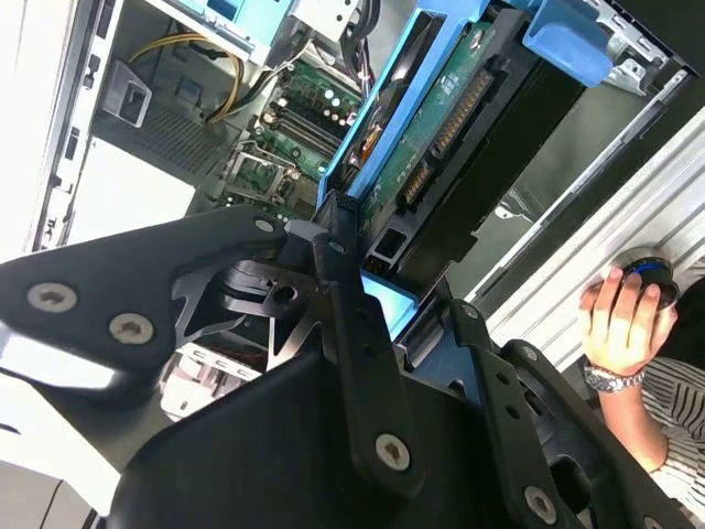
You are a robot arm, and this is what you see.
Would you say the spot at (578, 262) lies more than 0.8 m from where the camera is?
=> nope
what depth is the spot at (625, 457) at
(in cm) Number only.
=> 9.2
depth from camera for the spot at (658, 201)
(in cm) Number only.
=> 49.6
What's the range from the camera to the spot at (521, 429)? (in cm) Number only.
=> 8.1
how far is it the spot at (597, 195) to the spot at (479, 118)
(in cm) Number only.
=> 24.7
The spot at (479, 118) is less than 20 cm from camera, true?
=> yep
